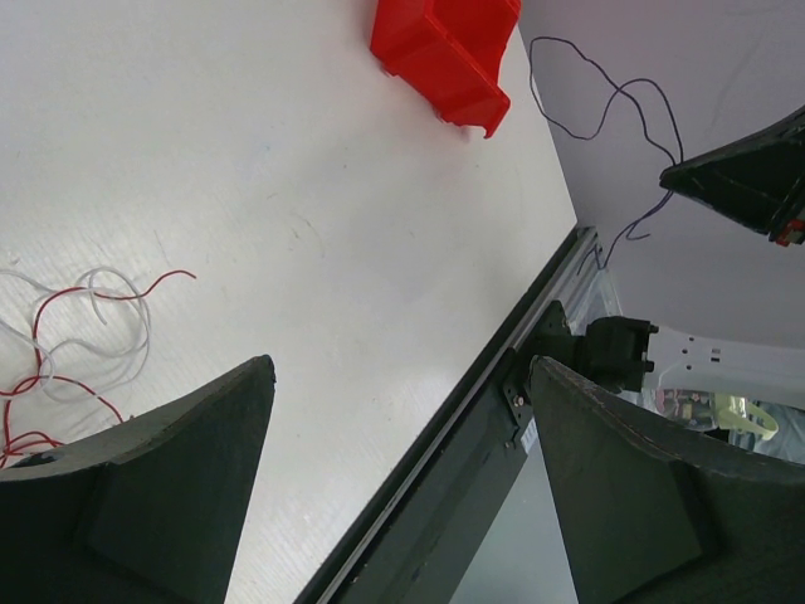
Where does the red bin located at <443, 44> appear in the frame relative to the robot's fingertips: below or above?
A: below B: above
B

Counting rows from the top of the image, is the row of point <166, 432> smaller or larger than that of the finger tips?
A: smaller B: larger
B

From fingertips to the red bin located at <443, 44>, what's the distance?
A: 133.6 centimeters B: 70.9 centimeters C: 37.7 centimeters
C

